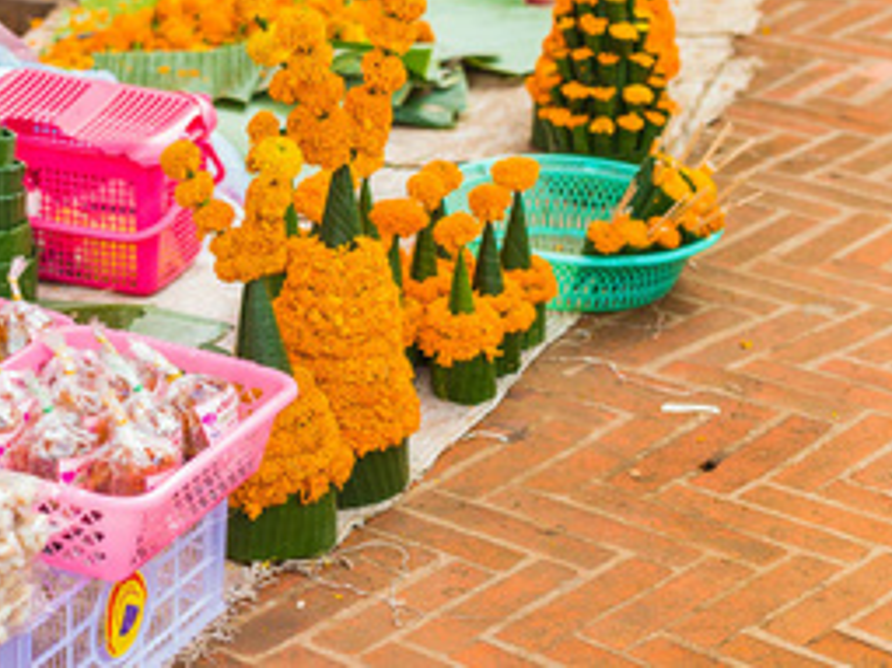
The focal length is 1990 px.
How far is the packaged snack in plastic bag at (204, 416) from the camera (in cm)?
318.7
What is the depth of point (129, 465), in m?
2.977
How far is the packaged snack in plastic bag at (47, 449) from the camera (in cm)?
300.6
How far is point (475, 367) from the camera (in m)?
3.957
